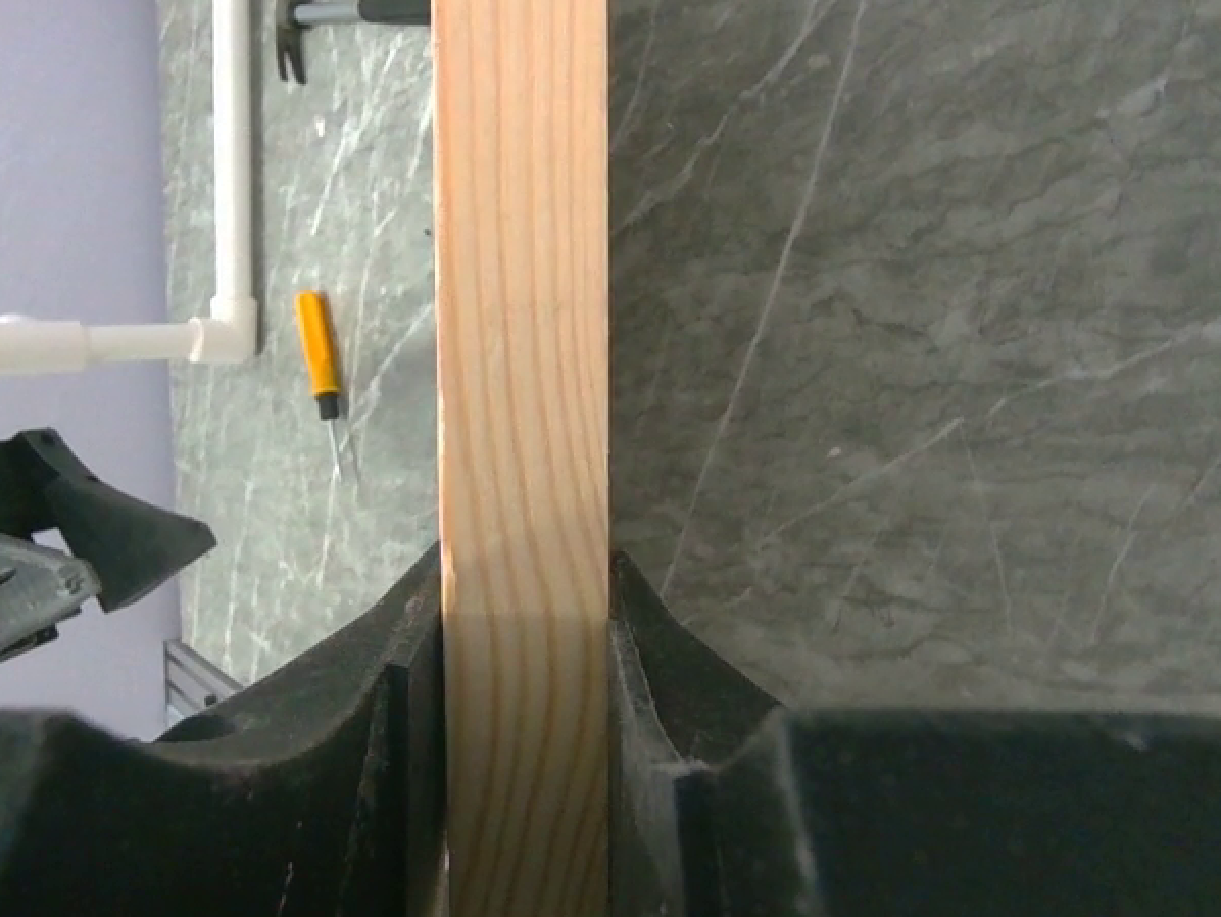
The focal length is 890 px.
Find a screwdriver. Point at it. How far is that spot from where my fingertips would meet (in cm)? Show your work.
Where the fingertips would meet: at (535, 561), depth ≈ 14.9 cm
Screwdriver: at (309, 301), depth ≈ 58.5 cm
Ahead = object depth - fingertip depth = 58.5 - 14.9 = 43.6 cm
Right of the fingertips ≈ -16.6 cm
Down from the fingertips ≈ -11.7 cm
Total distance = sqrt(ahead^2 + right^2 + down^2) = sqrt(43.6^2 + (-16.6)^2 + (-11.7)^2) = 48.1 cm
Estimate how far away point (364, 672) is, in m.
0.087
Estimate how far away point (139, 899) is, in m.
0.043
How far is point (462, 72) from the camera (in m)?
0.102
